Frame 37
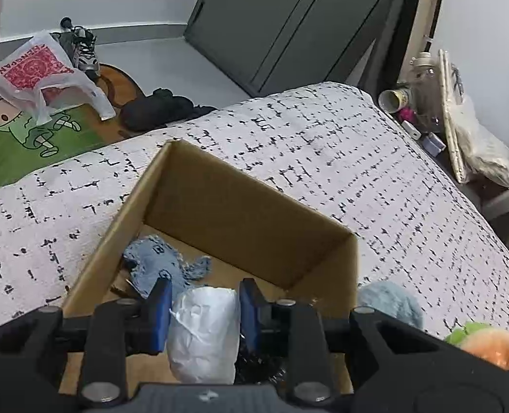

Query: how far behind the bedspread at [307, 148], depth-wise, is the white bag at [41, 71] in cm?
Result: 33.6 cm
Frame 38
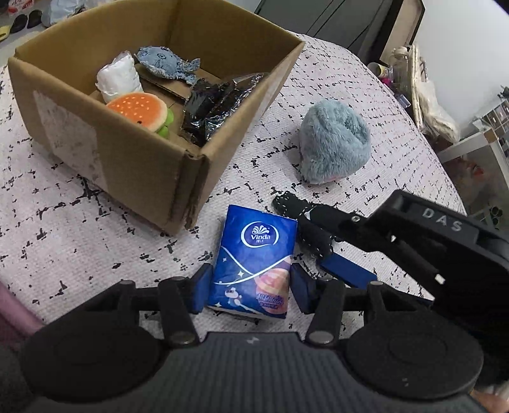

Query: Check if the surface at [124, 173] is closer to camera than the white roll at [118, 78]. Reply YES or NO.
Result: YES
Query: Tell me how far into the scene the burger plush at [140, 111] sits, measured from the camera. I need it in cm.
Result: 13.9 cm
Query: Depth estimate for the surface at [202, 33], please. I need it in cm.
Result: 19.6 cm
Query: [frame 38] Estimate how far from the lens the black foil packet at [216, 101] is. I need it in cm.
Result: 16.4 cm
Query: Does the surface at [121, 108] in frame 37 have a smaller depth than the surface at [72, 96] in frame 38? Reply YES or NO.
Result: NO
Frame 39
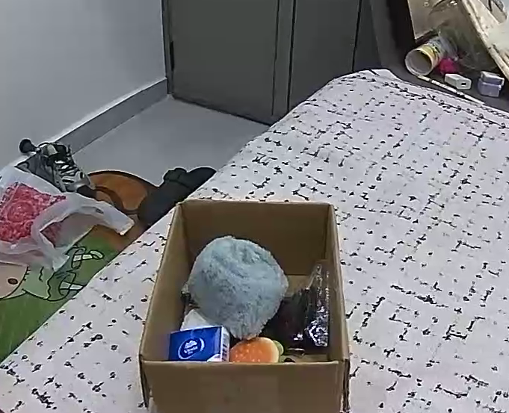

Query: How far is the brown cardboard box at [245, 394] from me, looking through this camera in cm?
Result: 38.9 cm
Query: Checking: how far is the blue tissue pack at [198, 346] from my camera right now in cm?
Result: 44.4 cm
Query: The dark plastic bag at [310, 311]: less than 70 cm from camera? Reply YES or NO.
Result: YES
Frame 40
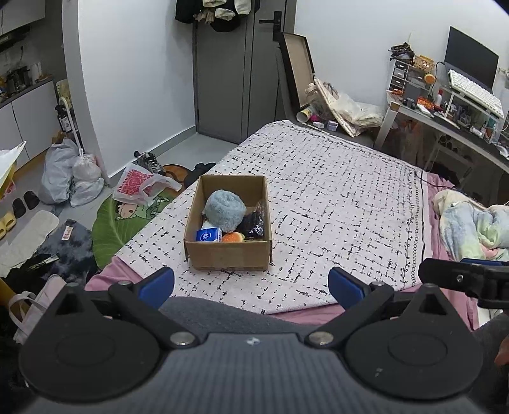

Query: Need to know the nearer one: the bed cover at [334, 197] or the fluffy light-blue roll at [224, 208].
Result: The fluffy light-blue roll
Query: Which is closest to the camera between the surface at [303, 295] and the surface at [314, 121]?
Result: The surface at [303, 295]
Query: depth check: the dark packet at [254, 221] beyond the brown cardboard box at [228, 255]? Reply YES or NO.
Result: YES
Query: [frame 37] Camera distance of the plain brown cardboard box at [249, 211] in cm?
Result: 25.4 cm
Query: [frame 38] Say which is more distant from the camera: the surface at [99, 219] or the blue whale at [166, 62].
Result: The blue whale at [166, 62]
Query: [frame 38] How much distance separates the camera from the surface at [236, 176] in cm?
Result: 20.0 cm
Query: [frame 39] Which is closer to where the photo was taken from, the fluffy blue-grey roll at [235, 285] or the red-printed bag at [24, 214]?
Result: The fluffy blue-grey roll
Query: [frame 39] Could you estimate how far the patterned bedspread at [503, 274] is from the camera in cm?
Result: 55.9 cm
